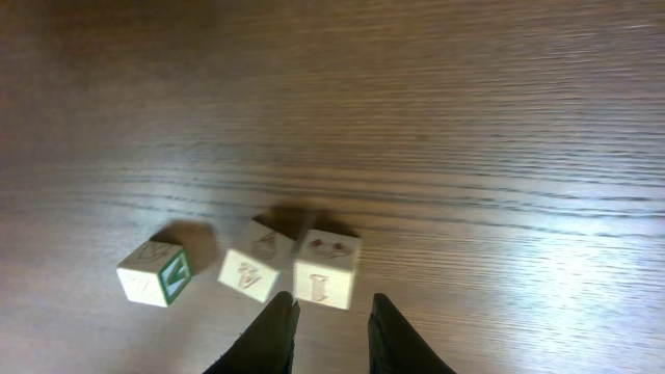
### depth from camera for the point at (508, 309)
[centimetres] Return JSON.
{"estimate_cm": 19.5}

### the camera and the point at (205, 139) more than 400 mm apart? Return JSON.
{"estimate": false}

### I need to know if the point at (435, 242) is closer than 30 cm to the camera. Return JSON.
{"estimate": true}

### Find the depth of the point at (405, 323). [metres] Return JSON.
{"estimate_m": 0.074}

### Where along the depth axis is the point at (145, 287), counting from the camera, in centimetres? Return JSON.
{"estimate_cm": 21.4}

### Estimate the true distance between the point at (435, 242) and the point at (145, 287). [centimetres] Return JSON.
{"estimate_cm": 18.1}

